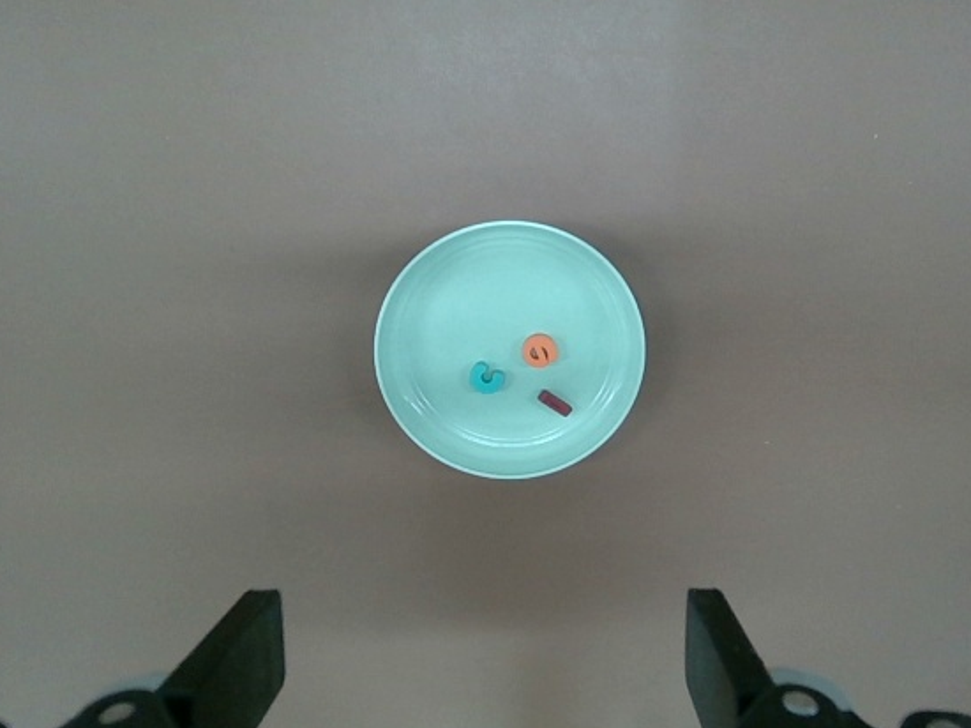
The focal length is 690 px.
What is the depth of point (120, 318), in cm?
50.8
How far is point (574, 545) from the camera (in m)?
0.57
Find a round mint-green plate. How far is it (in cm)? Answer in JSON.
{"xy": [491, 285], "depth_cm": 50.5}
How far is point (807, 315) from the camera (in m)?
0.52
